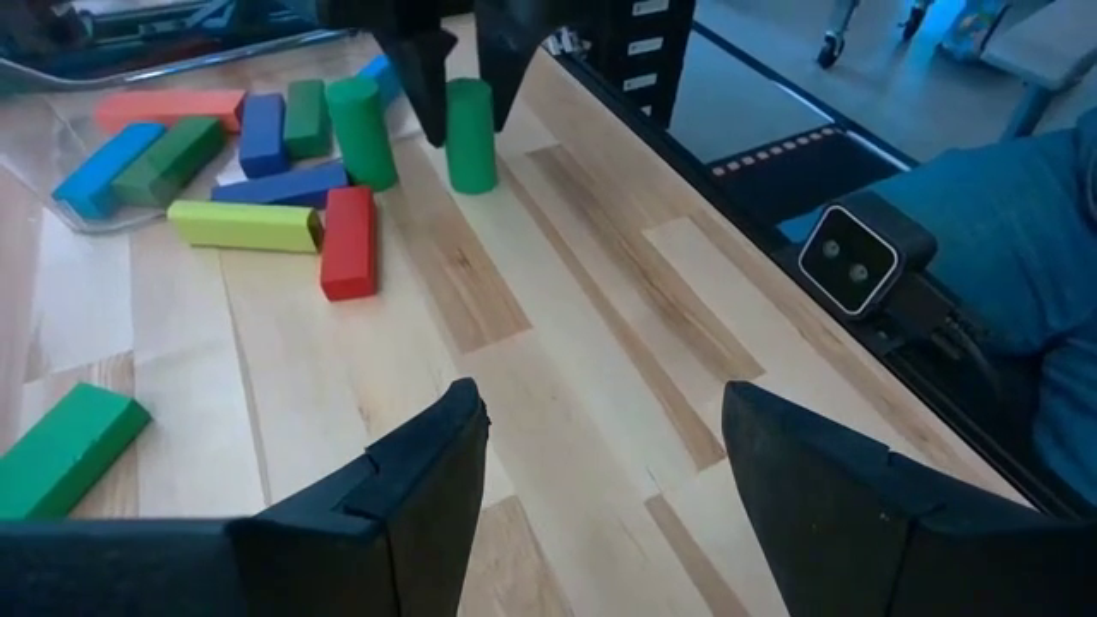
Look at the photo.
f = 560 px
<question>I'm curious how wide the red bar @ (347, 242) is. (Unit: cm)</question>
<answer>2.8</answer>
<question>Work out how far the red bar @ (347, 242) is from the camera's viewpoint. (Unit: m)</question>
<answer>0.291</answer>
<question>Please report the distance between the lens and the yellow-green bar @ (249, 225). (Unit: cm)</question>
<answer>28.9</answer>
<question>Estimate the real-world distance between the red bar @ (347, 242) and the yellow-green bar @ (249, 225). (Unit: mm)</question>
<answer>52</answer>
